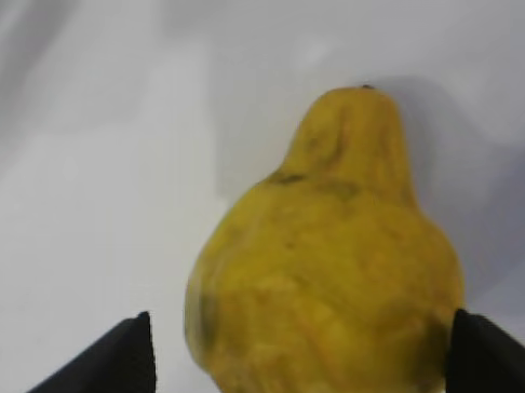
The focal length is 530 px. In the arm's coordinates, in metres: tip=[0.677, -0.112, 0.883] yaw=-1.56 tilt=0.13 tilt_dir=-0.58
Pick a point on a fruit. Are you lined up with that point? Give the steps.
Fruit: at (324, 281)
Where the gripper would land: (299, 350)
Error right in the image ≈ 0.004 m
Error up in the image ≈ 0.022 m
Image right, in the arm's axes = (cos(yaw), sin(yaw)) = (cos(-1.56), sin(-1.56)) = (0.011, -1.000)
Image up, in the arm's axes = (-sin(yaw), cos(yaw)) = (1.000, 0.011)
Move = error right × image right + error up × image up = 0.004 × (0.011, -1.000) + 0.022 × (1.000, 0.011) = (0.022, -0.004) m
New position = tip + move = (0.677, -0.112) + (0.022, -0.004) = (0.699, -0.116) m
Distance to move = √(0.022² + (-0.004)²) = 0.022 m
Lined up (within 0.02 m)? 0.022 ≥ 0.02, so no
